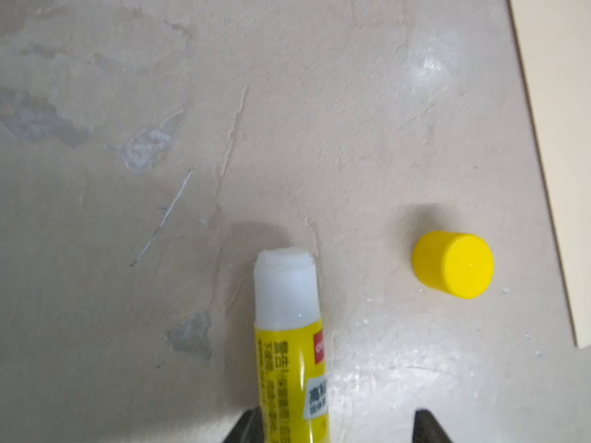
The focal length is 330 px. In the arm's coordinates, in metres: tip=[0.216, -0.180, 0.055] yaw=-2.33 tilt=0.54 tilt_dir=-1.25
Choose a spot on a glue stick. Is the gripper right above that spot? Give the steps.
Glue stick: pixel (290, 343)
Going straight down, the gripper lands at: (319, 361)
Gap right in the picture ≈ -0.010 m
Gap up in the picture ≈ 0.007 m
Picture right, in the arm's axes = (cos(yaw), sin(yaw)) = (cos(-2.33), sin(-2.33)) = (-0.688, -0.725)
Picture up, in the arm's axes = (-sin(yaw), cos(yaw)) = (0.725, -0.688)
Move = gap right * picture right + gap up * picture up = -0.010 * (-0.688, -0.725) + 0.007 * (0.725, -0.688) = (0.012, 0.002) m
Target = tip + move = (0.216, -0.180) + (0.012, 0.002) = (0.228, -0.178) m
Distance to move = sqrt(0.012^2 + 0.002^2) = 0.012 m
Lined up (within 0.02 m)? 0.012 < 0.02, so yes
